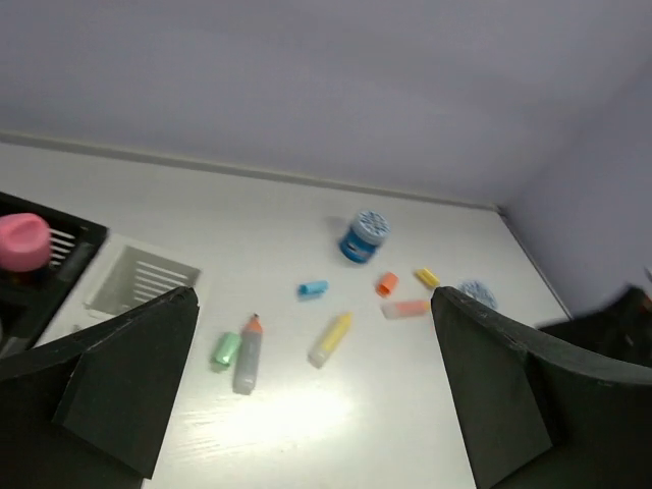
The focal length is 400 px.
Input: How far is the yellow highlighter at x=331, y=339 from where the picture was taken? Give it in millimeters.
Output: 549 millimeters
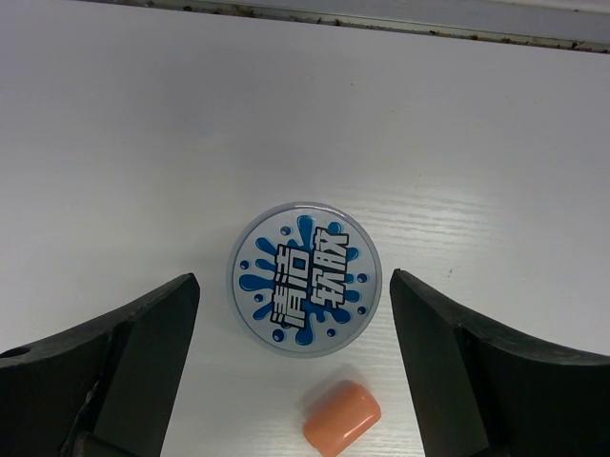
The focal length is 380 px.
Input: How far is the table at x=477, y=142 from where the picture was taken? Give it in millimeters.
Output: 233 millimeters
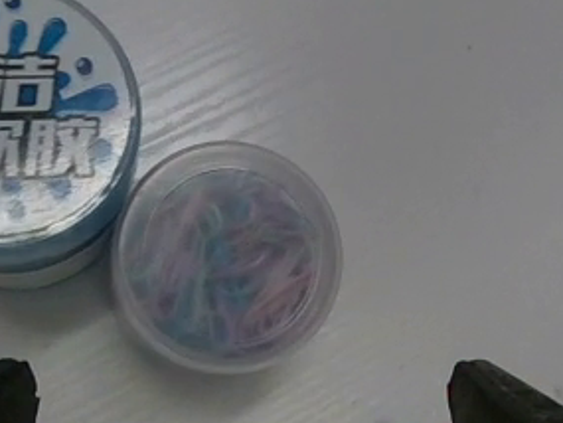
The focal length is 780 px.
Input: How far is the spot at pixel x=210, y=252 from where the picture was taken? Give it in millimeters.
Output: 195 millimeters
